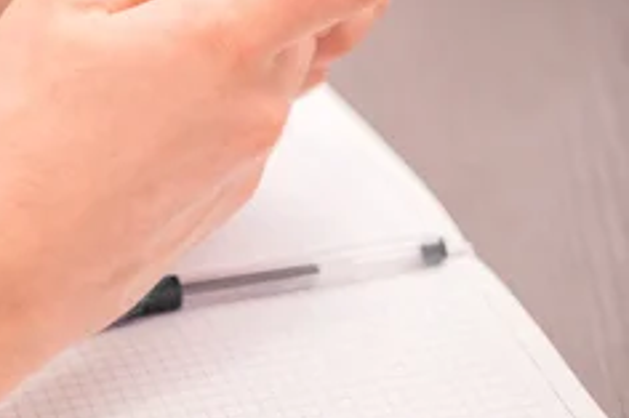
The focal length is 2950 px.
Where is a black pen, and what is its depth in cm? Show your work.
Location: (286, 278)
Edge pixels: (115, 320), (446, 251)
Apparent size = sqrt((446 - 115)**2 + (320 - 251)**2) = 338 px
Physical size ~ 9.2 cm
Distance = focal length * physical size / apparent size = 2950 * 9.2 / 338 = 80.3 cm
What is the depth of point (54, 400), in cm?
76.3
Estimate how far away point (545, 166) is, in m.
0.854
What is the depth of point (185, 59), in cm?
73.3
